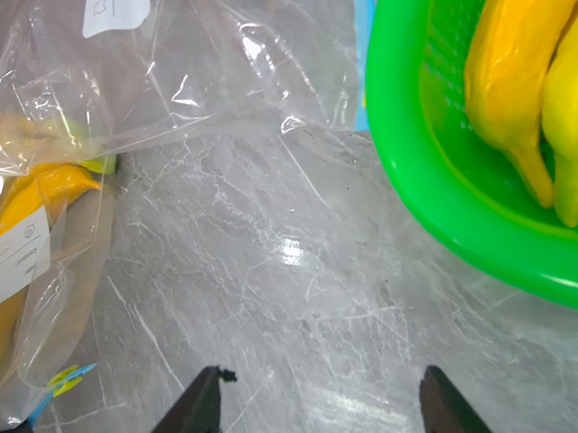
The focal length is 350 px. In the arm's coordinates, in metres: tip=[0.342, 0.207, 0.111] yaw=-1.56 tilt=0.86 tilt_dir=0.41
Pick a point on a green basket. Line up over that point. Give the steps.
Green basket: pixel (506, 261)
Going straight down, the gripper lands at: (399, 349)
Error right in the picture ≈ 0.049 m
Error up in the picture ≈ 0.029 m
Picture right, in the arm's axes = (cos(yaw), sin(yaw)) = (cos(-1.56), sin(-1.56)) = (0.011, -1.000)
Picture up, in the arm's axes = (-sin(yaw), cos(yaw)) = (1.000, 0.011)
Move = error right · picture right + error up · picture up = 0.049 · (0.011, -1.000) + 0.029 · (1.000, 0.011) = (0.030, -0.049) m
Goal = tip + move = (0.342, 0.207) + (0.030, -0.049) = (0.372, 0.158) m
Length of the move = √(0.030² + (-0.049)²) = 0.057 m
Lined up to begin with (within 0.02 m)? 0.057 ≥ 0.02, so no
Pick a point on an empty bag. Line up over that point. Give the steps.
Empty bag: pixel (223, 20)
Going straight down, the gripper lands at: (399, 349)
Error right in the picture ≈ -0.137 m
Error up in the picture ≈ 0.239 m
Picture right, in the arm's axes = (cos(yaw), sin(yaw)) = (cos(-1.56), sin(-1.56)) = (0.011, -1.000)
Picture up, in the arm's axes = (-sin(yaw), cos(yaw)) = (1.000, 0.011)
Move = error right · picture right + error up · picture up = -0.137 · (0.011, -1.000) + 0.239 · (1.000, 0.011) = (0.237, 0.140) m
Goal = tip + move = (0.342, 0.207) + (0.237, 0.140) = (0.579, 0.347) m
Length of the move = √(0.237² + 0.140²) = 0.275 m
Lined up to begin with (within 0.02 m)? 0.275 ≥ 0.02, so no
